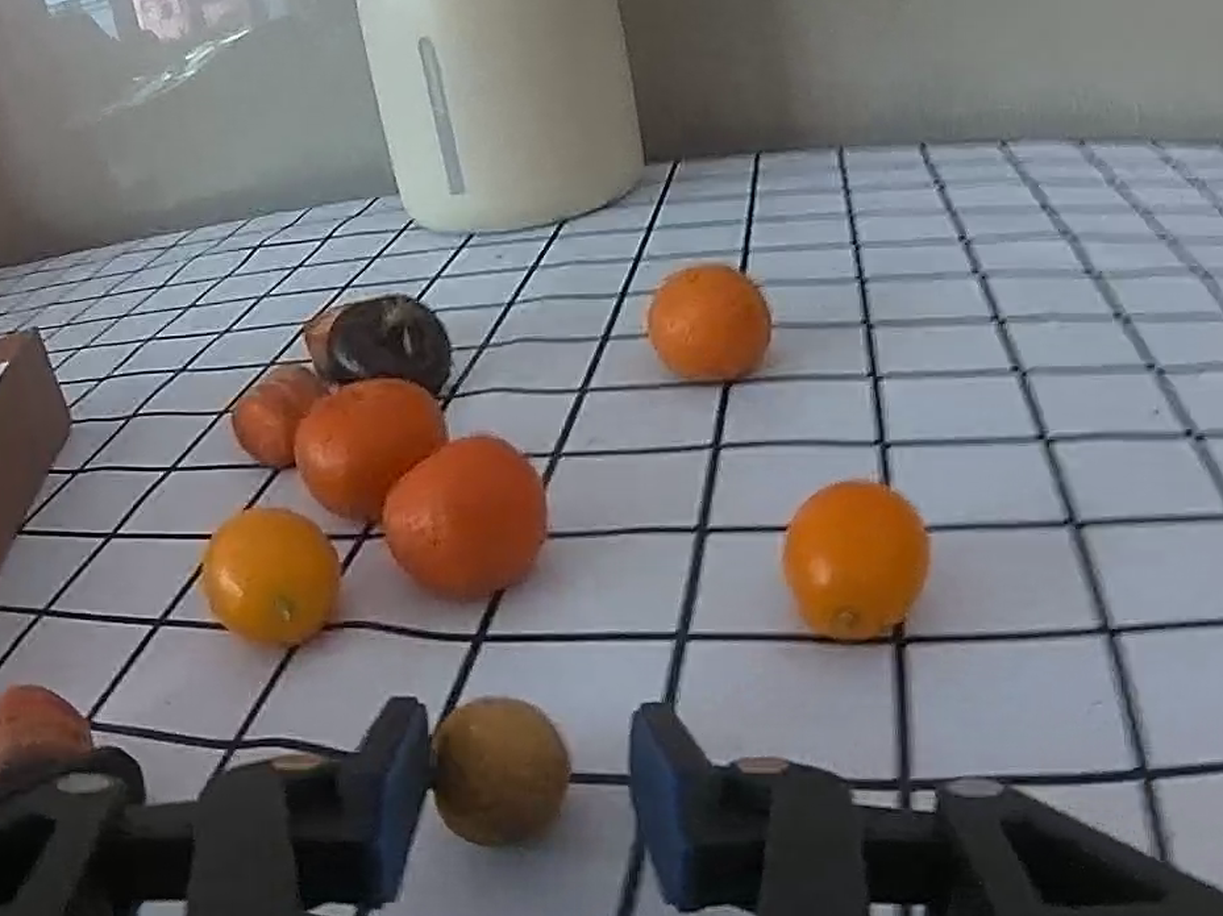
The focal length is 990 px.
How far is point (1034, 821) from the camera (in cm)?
7.8
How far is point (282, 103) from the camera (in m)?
0.61
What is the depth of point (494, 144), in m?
0.45
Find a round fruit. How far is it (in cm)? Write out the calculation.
Location: (499, 770)
Opposite edges: (500, 696), (504, 846)
Size in pixels = √((504 - 500)² + (846 - 696)²) = 150 px
Actual size ≈ 2.7 cm
Depth = focal length × actual size / size in pixels = 990 × 2.7 / 150 = 17.8 cm
